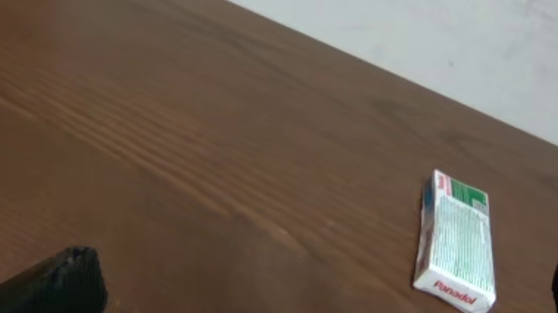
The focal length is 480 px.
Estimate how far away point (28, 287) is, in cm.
7.4
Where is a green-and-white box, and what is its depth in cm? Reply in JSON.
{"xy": [455, 252], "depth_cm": 32.9}
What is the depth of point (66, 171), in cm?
31.9
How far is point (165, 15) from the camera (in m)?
0.561
